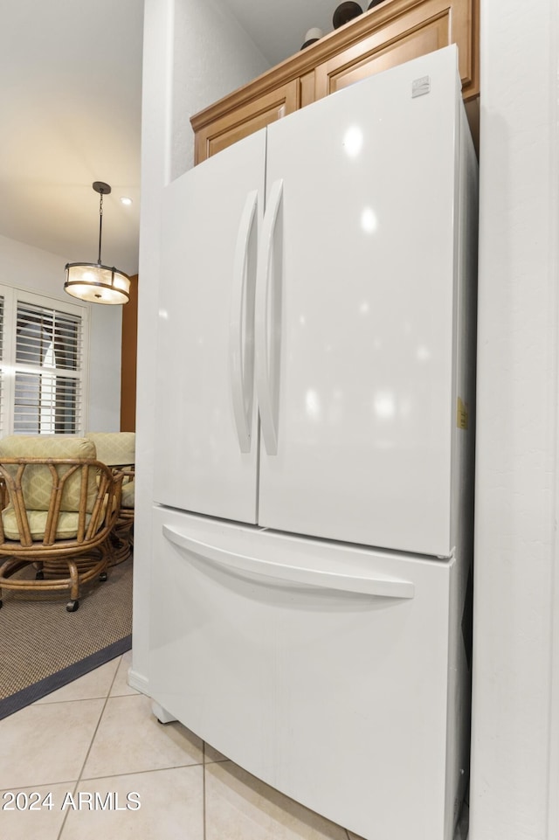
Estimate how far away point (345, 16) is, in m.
1.488
